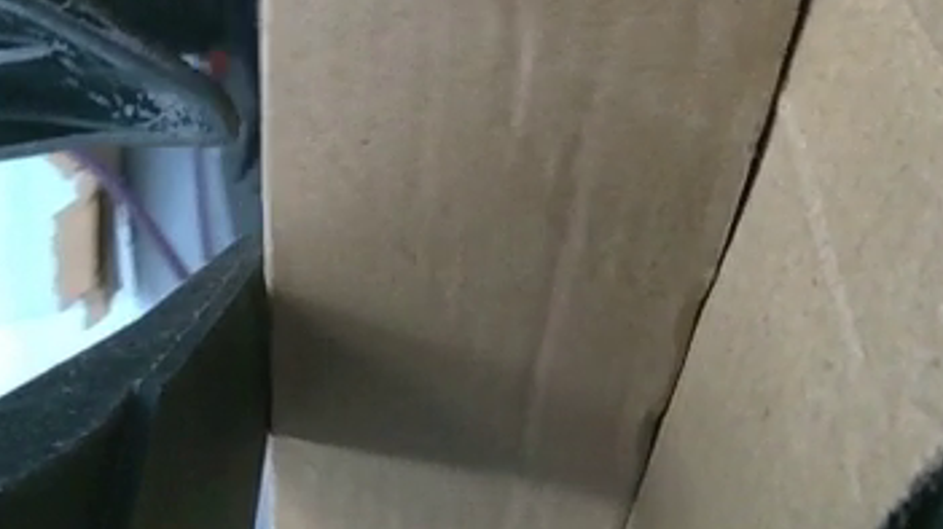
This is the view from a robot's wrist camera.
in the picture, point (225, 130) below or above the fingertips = above
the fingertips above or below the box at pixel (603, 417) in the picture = above
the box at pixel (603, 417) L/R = right
